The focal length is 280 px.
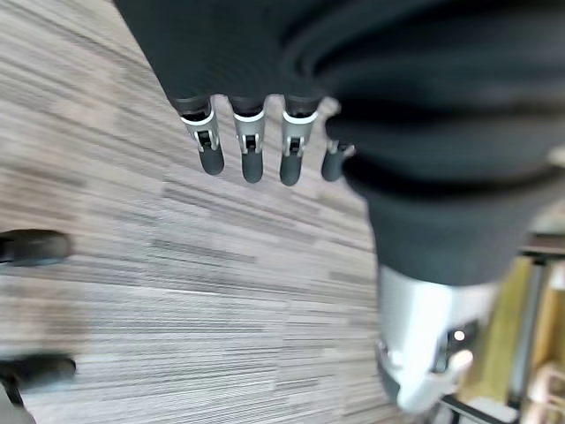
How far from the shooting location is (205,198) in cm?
61.7

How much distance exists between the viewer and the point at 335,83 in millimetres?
60

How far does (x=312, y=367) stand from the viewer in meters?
0.847

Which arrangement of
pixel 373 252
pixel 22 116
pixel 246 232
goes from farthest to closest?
pixel 373 252 > pixel 246 232 > pixel 22 116

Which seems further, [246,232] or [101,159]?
[246,232]

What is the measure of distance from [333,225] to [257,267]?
0.940 feet

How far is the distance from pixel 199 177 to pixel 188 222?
102 mm

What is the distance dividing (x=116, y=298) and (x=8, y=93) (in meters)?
0.383

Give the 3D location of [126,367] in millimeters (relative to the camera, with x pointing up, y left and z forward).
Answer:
(-280, 326, 553)

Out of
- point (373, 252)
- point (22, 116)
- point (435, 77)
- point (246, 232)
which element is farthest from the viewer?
point (373, 252)

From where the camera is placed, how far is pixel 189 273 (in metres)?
0.613

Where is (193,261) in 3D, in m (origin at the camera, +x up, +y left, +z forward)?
(-0.074, 0.213, 0.617)

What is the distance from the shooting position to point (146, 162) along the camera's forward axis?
53.9cm

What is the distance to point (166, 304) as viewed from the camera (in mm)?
591

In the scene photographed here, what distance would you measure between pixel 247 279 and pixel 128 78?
1.626 feet

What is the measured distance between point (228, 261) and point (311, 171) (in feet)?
1.141

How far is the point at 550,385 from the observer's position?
2.617 ft

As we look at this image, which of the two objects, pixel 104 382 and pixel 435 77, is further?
pixel 104 382

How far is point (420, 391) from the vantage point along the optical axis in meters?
0.111

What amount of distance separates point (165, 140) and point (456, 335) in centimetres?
60.2

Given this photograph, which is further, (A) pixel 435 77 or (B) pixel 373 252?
(B) pixel 373 252

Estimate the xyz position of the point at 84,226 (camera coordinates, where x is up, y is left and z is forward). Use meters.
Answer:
(0.005, 0.366, 0.492)

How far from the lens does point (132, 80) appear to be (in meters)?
0.515
